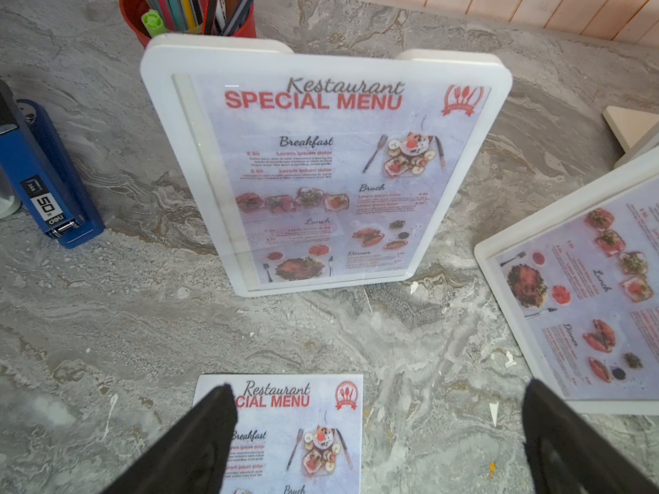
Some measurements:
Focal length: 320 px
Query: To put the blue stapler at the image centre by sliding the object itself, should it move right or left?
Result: right
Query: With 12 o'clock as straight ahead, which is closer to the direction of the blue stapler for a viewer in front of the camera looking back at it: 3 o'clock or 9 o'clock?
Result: 3 o'clock
